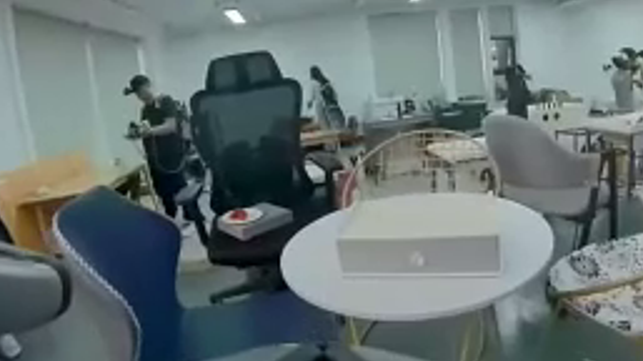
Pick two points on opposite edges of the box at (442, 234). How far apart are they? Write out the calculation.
Actual span ≈ 22.9 cm
Opposite edges: (341, 234), (499, 234)
Span in the image = 499 − 341 = 158 px
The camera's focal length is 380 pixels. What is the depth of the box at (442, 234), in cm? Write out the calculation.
Distance from the camera = focal length × actual span ÷ span in the image = 380 × 22.9 ÷ 158 = 55.1 cm
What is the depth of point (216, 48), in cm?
529.7
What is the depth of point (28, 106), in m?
3.05
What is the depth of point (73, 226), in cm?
61.6
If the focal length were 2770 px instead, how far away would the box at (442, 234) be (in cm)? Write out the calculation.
Distance from the camera = focal length × actual span ÷ span in the image = 2770 × 22.9 ÷ 158 = 401.5 cm
